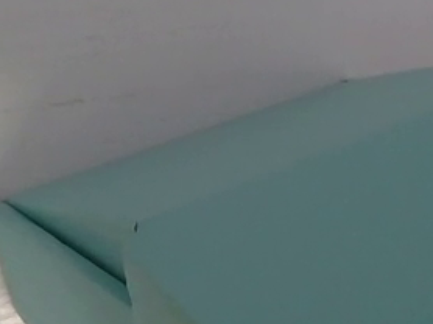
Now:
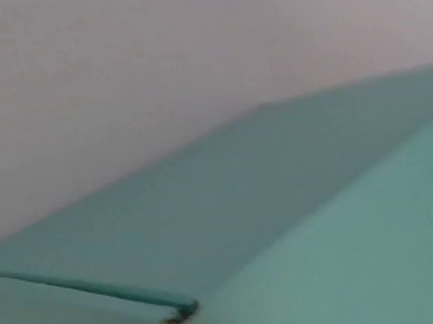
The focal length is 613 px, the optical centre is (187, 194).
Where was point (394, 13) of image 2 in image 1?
out of view
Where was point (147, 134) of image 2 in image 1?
out of view
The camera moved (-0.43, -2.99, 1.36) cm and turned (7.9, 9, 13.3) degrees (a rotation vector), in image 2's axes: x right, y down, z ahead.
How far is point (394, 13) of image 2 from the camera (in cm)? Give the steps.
Same point in image 1: out of view, so can't triangulate
Depth by eye ≈ 32.4 cm
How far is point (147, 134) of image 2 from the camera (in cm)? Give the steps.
Same point in image 1: out of view, so can't triangulate
Depth by eye ≈ 21.2 cm
